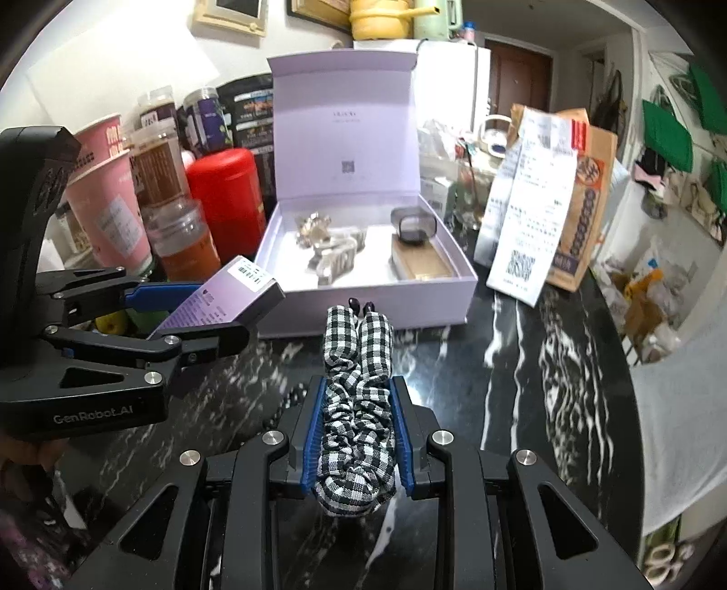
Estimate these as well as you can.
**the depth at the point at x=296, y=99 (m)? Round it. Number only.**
0.33

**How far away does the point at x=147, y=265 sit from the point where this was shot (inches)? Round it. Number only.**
10

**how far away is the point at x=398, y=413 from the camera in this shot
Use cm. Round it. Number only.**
9

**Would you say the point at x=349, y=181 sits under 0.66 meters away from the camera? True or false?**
true

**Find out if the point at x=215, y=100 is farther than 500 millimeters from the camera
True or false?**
false

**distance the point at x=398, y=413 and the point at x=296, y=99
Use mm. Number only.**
448

